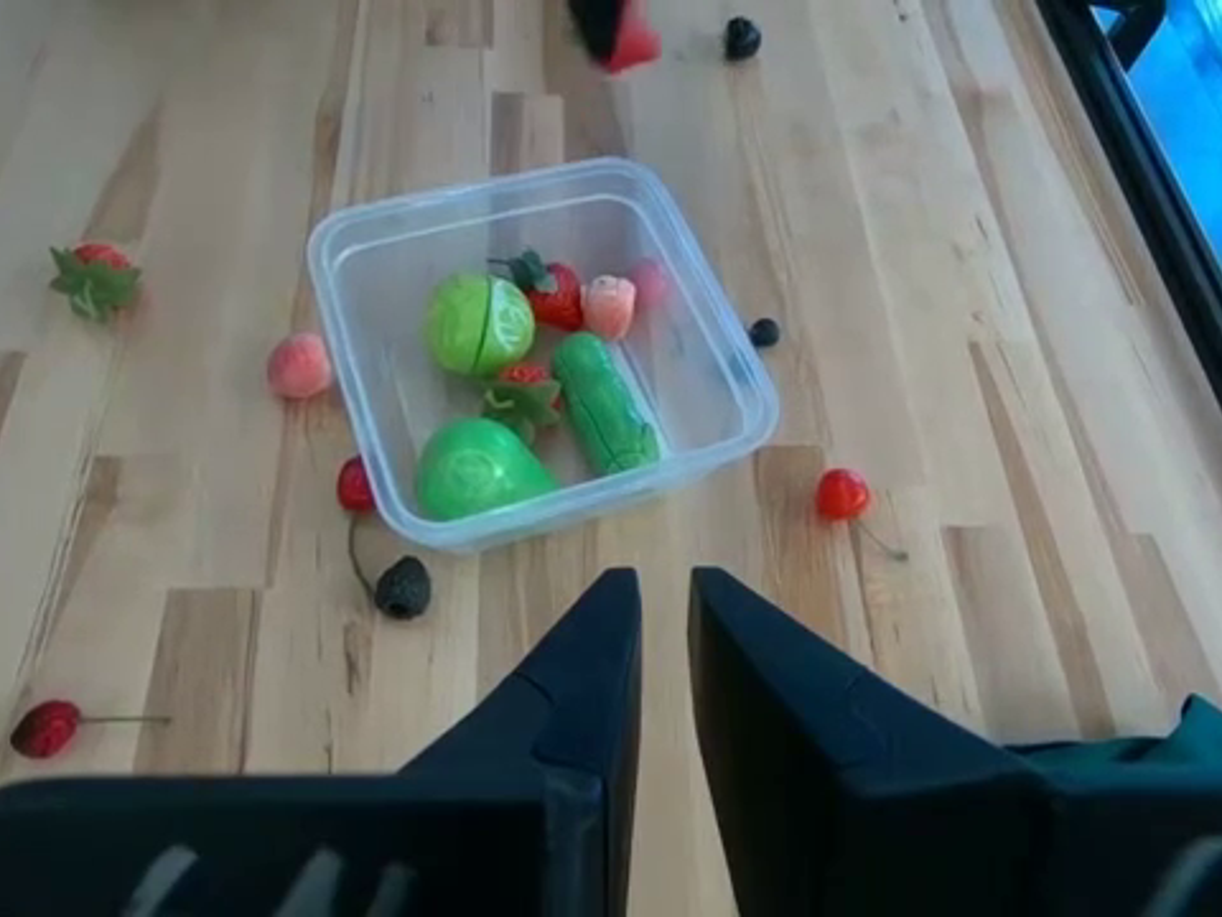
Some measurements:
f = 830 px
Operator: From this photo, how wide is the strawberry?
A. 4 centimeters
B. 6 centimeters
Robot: A.
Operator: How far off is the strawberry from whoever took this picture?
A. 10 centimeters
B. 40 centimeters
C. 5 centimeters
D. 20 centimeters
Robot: B.
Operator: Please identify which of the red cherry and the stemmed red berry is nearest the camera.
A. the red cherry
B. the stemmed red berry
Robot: B.
